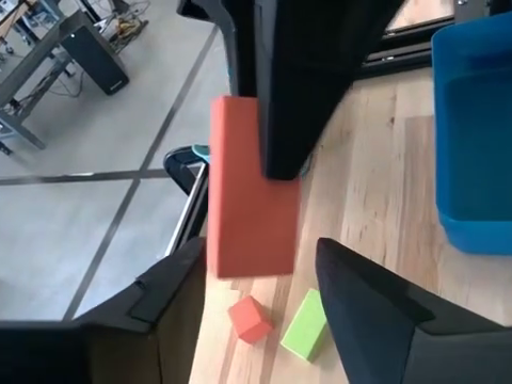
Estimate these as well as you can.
Prompt: When the orange block seen at (253, 203) is moved to the blue bin seen at (505, 53), does it go right or left in the photo?
Response: Right.

Prompt: To reach the green block seen at (303, 335), does the blue bin seen at (505, 53) need to go left or right, judging by the image?
Response: Left.

Prompt: Picture-wise, does getting the blue bin seen at (505, 53) to the orange block seen at (253, 203) require moving it down or up?
Response: Down.

Prompt: Is the green block seen at (303, 335) down or up from the blue bin seen at (505, 53), going by the image?
Response: Down.

Prompt: With the camera as the reference point, is the blue bin seen at (505, 53) closer or farther than the orange block seen at (253, 203)?
Response: Farther.

Prompt: Does a forward translation of 8 inches carry the gripper's fingertips past the point level with the green block seen at (303, 335)?
Response: Yes.

